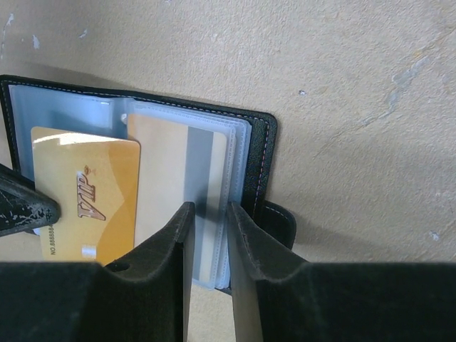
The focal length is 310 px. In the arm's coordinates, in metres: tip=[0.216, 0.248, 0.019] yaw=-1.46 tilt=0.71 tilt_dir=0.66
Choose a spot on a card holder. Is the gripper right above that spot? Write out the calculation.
Card holder: at (273, 219)
Where the gripper would land: (213, 205)
Error right in the image ≈ 0.029 m
Error up in the image ≈ -0.004 m
Image right, in the arm's axes = (cos(yaw), sin(yaw)) = (cos(-1.46), sin(-1.46)) = (0.111, -0.994)
Image up, in the arm's axes = (-sin(yaw), cos(yaw)) = (0.994, 0.111)
Move = error right * image right + error up * image up = 0.029 * (0.111, -0.994) + (-0.004) * (0.994, 0.111) = (-0.001, -0.029) m
New position = tip + move = (0.216, 0.248) + (-0.001, -0.029) = (0.215, 0.219) m
Length of the move = sqrt((-0.001)^2 + (-0.029)^2) = 0.029 m
Lined up (within 0.02 m)? 0.029 >= 0.02, so no
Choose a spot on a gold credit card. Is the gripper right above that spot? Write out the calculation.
Gold credit card: at (85, 163)
Where the gripper would land: (213, 205)
Error right in the image ≈ -0.065 m
Error up in the image ≈ 0.018 m
Image right, in the arm's axes = (cos(yaw), sin(yaw)) = (cos(-1.46), sin(-1.46)) = (0.111, -0.994)
Image up, in the arm's axes = (-sin(yaw), cos(yaw)) = (0.994, 0.111)
Move = error right * image right + error up * image up = -0.065 * (0.111, -0.994) + 0.018 * (0.994, 0.111) = (0.011, 0.067) m
New position = tip + move = (0.216, 0.248) + (0.011, 0.067) = (0.227, 0.315) m
Length of the move = sqrt(0.011^2 + 0.067^2) = 0.068 m
Lined up (within 0.02 m)? 0.068 >= 0.02, so no
